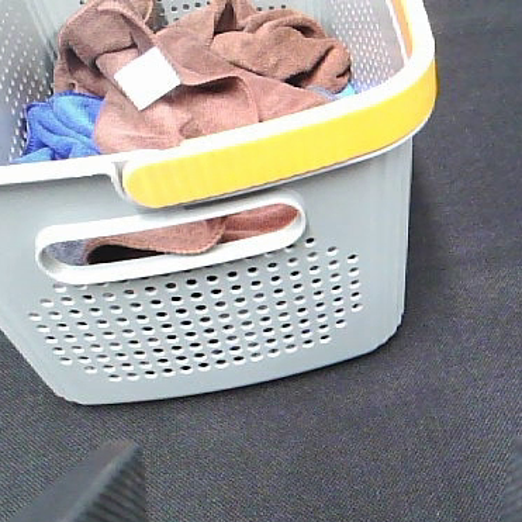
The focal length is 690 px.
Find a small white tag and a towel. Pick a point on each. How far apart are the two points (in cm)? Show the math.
Small white tag: pixel (148, 78), depth ≈ 44.6 cm
Towel: pixel (223, 94), depth ≈ 45.7 cm
Offset across the image ≈ 4.7 cm
Depth offset = 45.7 − 44.6 = 1.1 cm
Distance = √(offset across the image² + depth offset²) = √(4.7² + 1.1²) = 4.8 cm
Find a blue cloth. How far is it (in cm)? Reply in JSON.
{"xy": [61, 123], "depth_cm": 48.6}
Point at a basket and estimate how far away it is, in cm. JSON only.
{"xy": [298, 298], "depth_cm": 37.5}
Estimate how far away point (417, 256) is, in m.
0.49
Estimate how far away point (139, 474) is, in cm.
11.8
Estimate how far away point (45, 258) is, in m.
0.33
